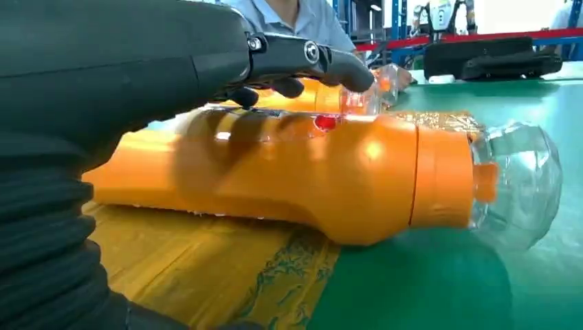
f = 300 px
> Give the depth of the spot at (256, 147) relative to the camera.
165 millimeters
